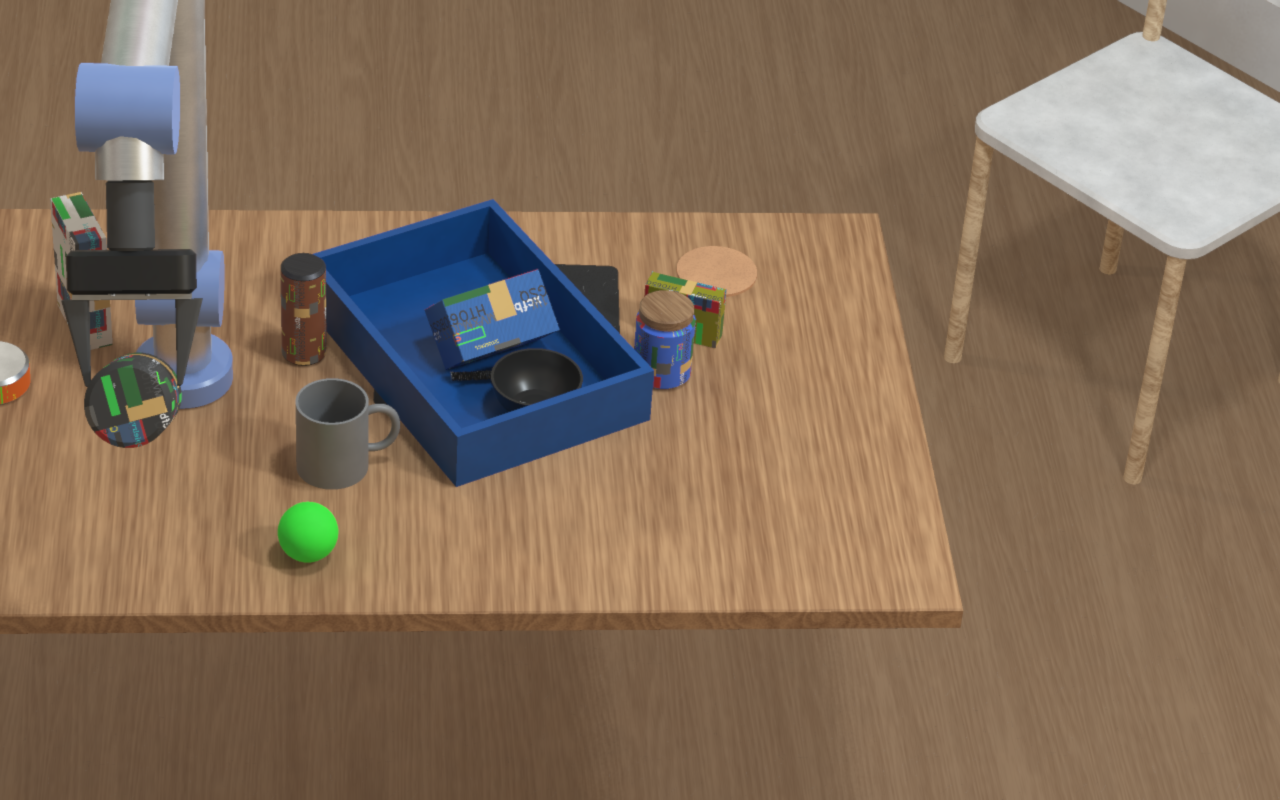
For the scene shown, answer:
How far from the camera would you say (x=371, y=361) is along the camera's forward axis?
379.5 centimetres

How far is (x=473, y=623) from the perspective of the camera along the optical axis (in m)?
3.536

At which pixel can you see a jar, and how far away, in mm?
[132, 400], 3158 mm

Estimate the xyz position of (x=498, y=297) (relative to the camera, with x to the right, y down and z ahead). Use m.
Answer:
(-0.167, -0.121, 3.819)

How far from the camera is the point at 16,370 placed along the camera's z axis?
12.292ft

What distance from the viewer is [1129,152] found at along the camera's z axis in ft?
15.913

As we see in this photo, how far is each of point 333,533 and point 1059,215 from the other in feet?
7.452

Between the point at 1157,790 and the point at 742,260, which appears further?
the point at 1157,790

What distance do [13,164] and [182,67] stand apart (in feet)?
6.524

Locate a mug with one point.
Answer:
[336,433]

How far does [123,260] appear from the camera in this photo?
319.1 cm

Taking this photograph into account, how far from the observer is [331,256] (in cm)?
389.0

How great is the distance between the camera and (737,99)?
572.4 cm

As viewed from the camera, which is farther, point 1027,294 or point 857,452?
point 1027,294

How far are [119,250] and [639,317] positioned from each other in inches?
31.53

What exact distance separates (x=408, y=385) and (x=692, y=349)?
350mm

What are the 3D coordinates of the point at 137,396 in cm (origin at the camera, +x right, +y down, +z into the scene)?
(-49.1, -0.3, 315.8)

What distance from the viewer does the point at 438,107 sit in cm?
565.2

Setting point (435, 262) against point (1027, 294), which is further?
point (1027, 294)
